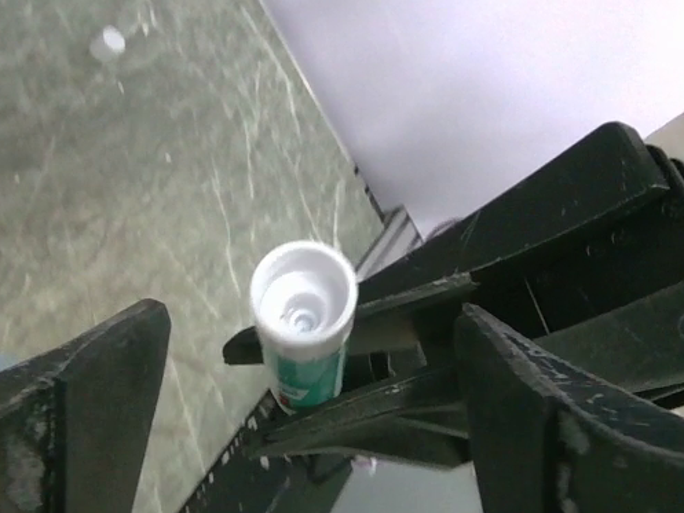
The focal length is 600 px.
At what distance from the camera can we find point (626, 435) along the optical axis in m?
0.071

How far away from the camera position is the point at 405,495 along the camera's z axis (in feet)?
2.116

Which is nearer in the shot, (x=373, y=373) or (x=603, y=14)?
(x=373, y=373)

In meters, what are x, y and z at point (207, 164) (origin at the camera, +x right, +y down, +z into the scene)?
(-0.123, -0.084, 0.539)

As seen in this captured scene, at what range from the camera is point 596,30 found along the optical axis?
612 mm

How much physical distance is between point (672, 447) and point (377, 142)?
731 mm

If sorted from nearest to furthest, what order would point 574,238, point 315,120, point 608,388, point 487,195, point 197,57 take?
point 608,388, point 574,238, point 197,57, point 315,120, point 487,195

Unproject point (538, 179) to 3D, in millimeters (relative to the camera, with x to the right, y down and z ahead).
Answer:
(52, -21, 158)

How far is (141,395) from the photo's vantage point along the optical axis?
12.7 centimetres

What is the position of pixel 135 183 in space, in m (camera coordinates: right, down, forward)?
(-0.164, -0.058, 0.469)

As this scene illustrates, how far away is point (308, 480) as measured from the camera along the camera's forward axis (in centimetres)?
53.2

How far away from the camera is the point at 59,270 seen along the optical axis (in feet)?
1.310

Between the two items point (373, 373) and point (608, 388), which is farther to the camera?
point (373, 373)

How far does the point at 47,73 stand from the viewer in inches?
16.91

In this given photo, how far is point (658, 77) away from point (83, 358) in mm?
664

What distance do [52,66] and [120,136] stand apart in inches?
2.72

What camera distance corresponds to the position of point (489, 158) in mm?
730

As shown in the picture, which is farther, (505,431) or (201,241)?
(201,241)

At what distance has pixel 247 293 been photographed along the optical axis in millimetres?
537

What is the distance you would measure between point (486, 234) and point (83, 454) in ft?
0.361

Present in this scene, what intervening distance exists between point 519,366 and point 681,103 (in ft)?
2.079

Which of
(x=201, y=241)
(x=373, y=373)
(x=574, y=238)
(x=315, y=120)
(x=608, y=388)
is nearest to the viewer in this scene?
(x=608, y=388)

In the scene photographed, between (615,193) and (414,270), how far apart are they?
0.054 m
